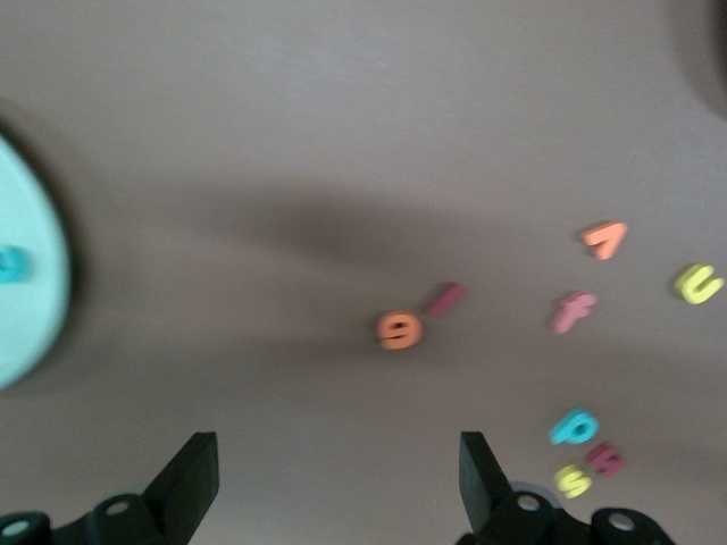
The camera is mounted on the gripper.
Right now, the green plate at x=28, y=329 is 22.3cm from the gripper tips.
